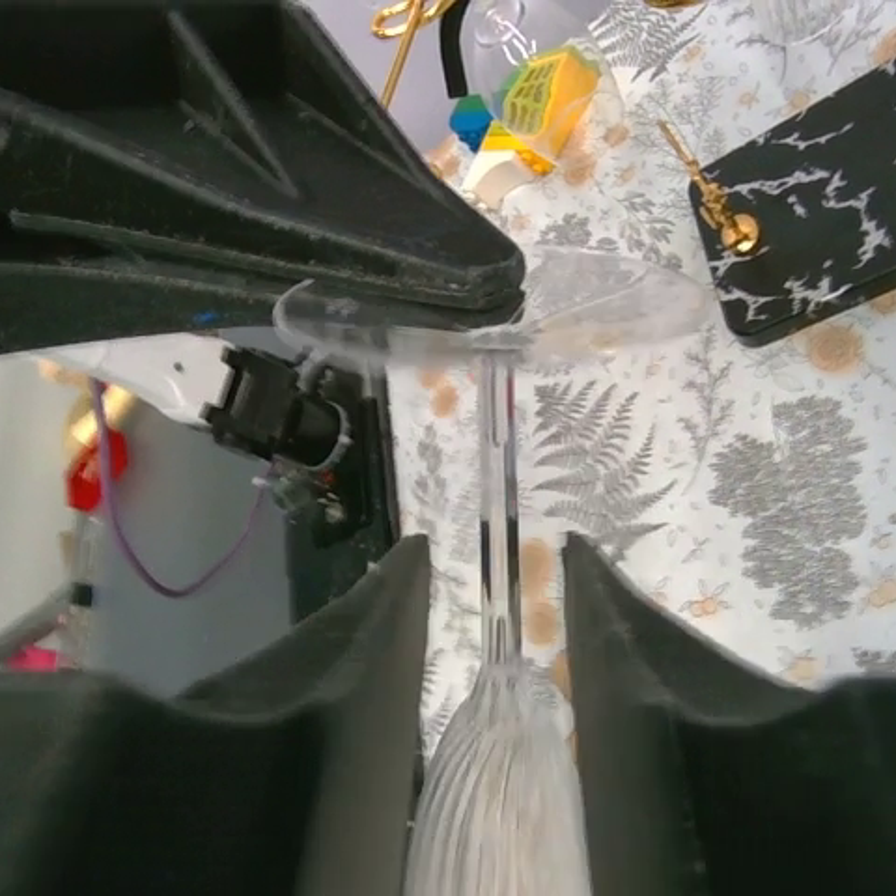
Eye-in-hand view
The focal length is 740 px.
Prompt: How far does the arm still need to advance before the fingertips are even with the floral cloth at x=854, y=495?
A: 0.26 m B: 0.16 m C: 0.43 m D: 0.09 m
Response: B

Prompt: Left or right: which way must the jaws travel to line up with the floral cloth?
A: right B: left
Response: A

